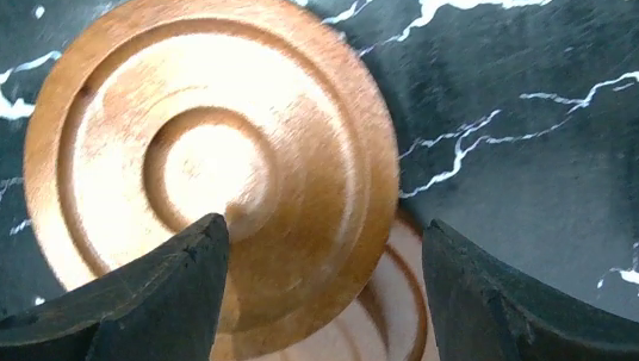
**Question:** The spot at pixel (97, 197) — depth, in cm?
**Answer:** approx. 15.4cm

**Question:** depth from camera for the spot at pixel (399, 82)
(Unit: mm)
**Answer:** approx. 162mm

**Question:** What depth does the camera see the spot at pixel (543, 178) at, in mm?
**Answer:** approx. 168mm

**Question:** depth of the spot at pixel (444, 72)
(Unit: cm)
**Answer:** approx. 15.9cm

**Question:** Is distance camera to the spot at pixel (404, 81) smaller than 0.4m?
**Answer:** yes

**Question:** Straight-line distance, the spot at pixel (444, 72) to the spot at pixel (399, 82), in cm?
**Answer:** approx. 1.4cm

